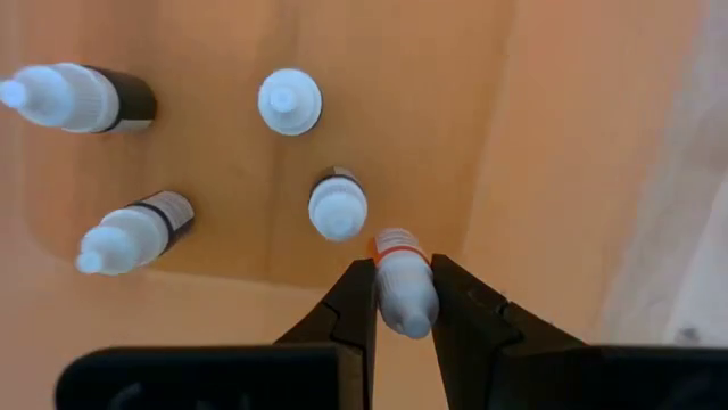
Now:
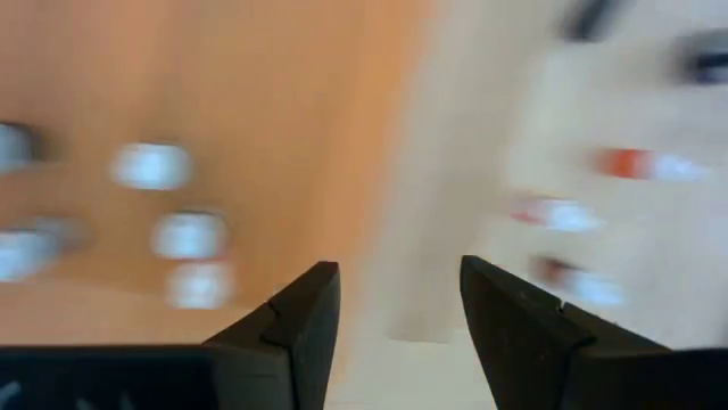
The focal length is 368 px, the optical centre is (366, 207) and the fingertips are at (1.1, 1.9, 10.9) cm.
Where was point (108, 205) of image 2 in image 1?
[225, 173]
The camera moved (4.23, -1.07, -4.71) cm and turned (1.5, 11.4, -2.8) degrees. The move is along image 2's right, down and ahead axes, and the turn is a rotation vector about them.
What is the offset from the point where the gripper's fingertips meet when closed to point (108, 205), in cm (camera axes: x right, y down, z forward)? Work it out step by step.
Same point in image 1: (225, 173)
Lens distortion: small
Without the rotation = (225, 173) rotated by (-1.5, -11.4, 2.8) degrees = (135, 170)
Disparity in y = 170 - 205 = -35 px
Pixels from centre = 170 - 207 = -37 px
Depth = (focal length · move down - pixels from centre · move ahead) / disparity = (368 · (-1.07) - (-37) · (-4.71)) / (-35) = (-393.76 - 174.27) / (-35) = -568.03 / (-35) = 16.2 cm
Right of the camera = (x - centre x) · depth / focal length = (108 - 366) · 16.2 / 368 = -11.4 cm
Down from the camera = (y - centre y) · depth / focal length = (205 - 207) · 16.2 / 368 = -0.1 cm
From the fingertips = (right, down, depth) - fingertips = (-11.4, -0.1, 16.2) - (1.1, 1.9, 10.9) = (-12.5, -2.0, 5.3) cm
Would closing now pinch that exact spot? no
